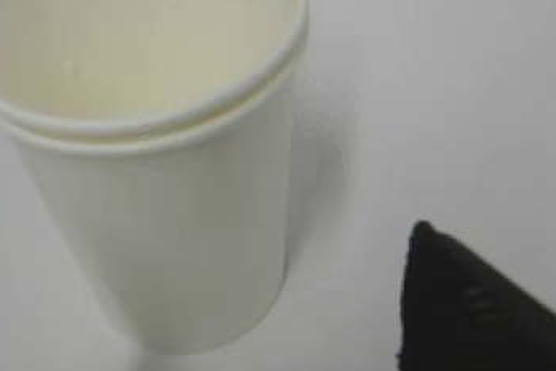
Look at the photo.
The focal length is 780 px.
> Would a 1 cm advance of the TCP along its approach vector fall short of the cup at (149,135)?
yes
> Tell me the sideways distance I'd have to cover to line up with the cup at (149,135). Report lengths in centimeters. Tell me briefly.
Something like 0.6 cm left.
